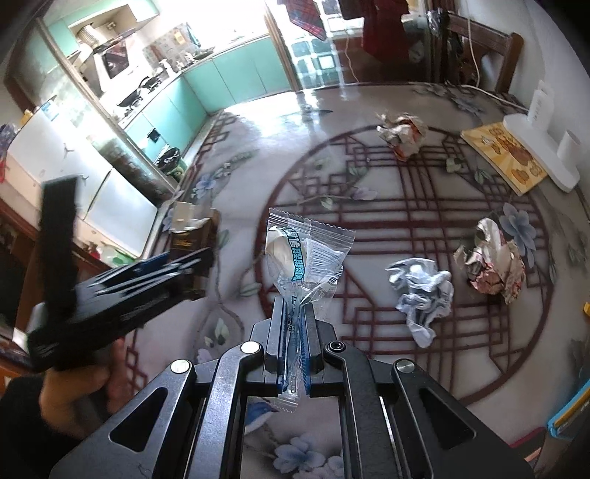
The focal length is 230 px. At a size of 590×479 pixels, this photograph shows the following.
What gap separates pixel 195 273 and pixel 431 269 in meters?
0.206

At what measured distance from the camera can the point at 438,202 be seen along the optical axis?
245mm

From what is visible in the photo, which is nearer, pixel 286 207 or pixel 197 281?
pixel 197 281

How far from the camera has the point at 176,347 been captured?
0.261m

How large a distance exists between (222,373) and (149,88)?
282.8 centimetres

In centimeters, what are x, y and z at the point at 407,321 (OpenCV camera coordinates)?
(9.4, 6.4, 15.8)

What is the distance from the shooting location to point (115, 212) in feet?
4.328

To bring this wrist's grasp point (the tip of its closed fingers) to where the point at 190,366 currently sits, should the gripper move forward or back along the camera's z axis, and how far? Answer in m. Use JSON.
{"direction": "back", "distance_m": 0.063}

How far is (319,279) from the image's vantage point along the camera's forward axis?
0.120 meters

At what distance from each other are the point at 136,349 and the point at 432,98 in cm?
75.6

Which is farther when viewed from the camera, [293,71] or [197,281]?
[293,71]

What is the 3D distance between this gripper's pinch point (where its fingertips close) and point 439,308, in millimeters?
121

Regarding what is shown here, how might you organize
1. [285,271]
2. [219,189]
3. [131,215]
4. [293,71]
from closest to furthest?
[285,271]
[219,189]
[293,71]
[131,215]

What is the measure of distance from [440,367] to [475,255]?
0.118 meters

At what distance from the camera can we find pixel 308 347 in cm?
8.1

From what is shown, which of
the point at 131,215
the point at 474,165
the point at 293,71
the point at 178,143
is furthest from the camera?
the point at 178,143

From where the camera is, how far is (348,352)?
7.7 centimetres

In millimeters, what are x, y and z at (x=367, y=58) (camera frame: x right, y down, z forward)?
(327, -782, 685)

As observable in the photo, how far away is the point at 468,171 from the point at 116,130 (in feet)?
6.092

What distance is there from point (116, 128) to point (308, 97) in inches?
58.60

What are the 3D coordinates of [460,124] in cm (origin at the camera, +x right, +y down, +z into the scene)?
(32.0, -22.3, 29.5)

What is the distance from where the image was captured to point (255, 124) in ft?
1.522

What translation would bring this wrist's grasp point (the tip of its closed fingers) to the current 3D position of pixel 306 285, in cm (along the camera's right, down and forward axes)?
(0.7, -1.4, -1.1)

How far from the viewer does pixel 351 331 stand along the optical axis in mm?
212

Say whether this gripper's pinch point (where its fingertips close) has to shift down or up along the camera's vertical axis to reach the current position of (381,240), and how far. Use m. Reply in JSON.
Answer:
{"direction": "up", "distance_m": 0.039}

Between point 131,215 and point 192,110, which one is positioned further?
point 192,110

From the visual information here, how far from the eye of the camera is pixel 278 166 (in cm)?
36.4
